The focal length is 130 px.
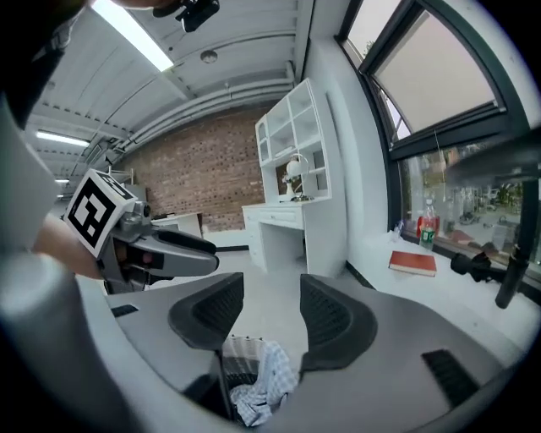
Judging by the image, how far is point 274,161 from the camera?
1.508 meters

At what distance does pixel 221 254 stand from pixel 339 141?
2.233 meters

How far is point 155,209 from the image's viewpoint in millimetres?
2217

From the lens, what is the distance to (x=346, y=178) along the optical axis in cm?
102.9

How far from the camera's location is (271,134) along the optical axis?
4.674ft

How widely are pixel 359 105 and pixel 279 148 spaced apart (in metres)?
1.001

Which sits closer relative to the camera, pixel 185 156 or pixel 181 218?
pixel 181 218

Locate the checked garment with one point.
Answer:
(263, 381)

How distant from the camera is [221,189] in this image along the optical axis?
81.36 inches

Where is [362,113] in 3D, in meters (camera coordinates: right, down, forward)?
(0.729, -0.783, 0.748)

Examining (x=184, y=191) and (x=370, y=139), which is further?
(x=184, y=191)

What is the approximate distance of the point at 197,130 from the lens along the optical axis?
1.980 metres

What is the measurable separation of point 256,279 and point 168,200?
230.0cm

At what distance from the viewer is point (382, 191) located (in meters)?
0.807

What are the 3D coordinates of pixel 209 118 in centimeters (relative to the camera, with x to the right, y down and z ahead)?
(-114.0, -171.9, 194.3)

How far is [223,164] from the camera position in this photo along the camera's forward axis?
2016mm

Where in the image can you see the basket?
(242, 365)

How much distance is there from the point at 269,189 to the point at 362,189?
3.941 feet

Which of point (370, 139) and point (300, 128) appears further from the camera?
point (300, 128)
